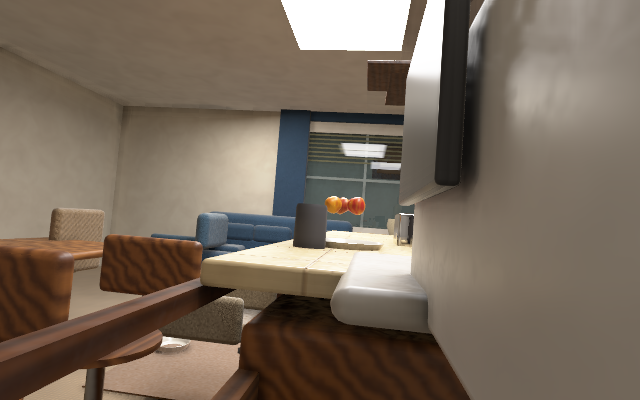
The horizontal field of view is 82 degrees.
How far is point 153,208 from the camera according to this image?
6.256 metres

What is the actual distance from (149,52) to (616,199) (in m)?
4.789

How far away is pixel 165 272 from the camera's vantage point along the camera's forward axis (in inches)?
43.98

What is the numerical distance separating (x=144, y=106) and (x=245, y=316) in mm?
5740

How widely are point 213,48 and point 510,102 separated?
4.196 metres

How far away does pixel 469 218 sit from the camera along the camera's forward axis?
0.289 meters

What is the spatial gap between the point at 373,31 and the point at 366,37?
0.124m

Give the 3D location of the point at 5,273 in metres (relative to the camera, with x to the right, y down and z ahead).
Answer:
(-0.583, 0.136, 0.682)

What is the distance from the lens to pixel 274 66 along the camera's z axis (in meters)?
4.262

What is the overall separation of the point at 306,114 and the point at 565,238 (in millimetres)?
5906

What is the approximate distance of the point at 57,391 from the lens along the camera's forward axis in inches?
80.06

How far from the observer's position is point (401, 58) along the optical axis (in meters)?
3.813

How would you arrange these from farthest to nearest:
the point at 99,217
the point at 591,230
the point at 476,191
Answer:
the point at 99,217
the point at 476,191
the point at 591,230

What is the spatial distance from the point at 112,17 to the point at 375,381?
399.1cm

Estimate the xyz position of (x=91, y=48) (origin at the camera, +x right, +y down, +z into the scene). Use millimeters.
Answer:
(-2575, -1707, 4146)

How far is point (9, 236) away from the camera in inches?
179.26

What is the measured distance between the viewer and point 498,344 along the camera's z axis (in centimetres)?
21.1

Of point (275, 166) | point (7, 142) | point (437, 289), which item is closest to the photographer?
point (437, 289)

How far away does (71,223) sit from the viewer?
2.678 m

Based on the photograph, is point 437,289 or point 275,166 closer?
point 437,289

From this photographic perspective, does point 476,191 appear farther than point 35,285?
No

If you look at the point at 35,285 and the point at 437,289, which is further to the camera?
the point at 35,285

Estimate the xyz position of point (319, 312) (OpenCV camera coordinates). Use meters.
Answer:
(-0.001, 0.239, 0.780)
